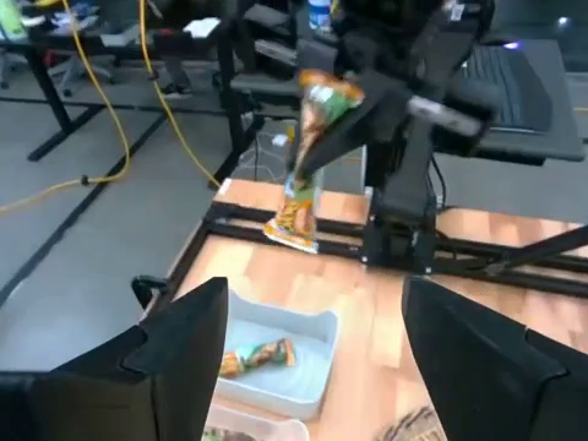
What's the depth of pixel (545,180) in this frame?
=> About 2.212 metres
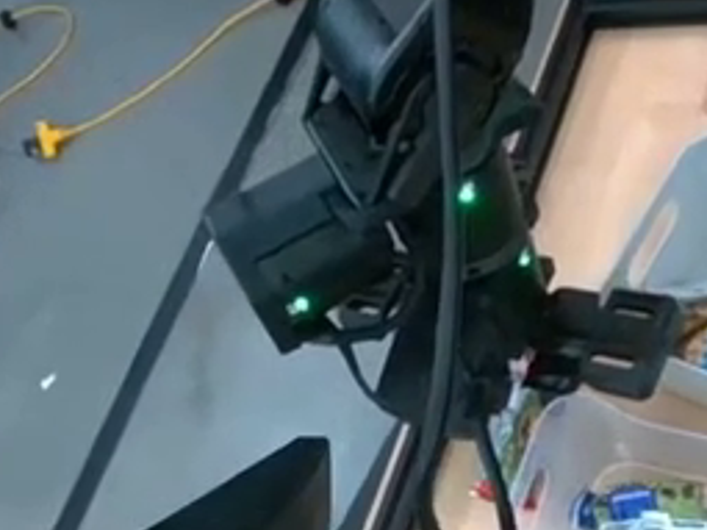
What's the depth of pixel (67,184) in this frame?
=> About 2.544 metres
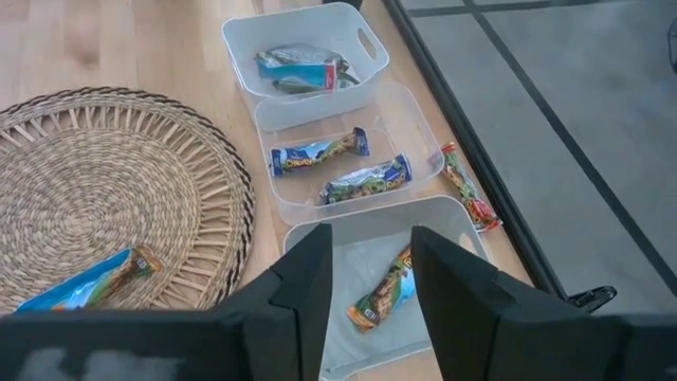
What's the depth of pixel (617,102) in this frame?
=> About 1.879 metres
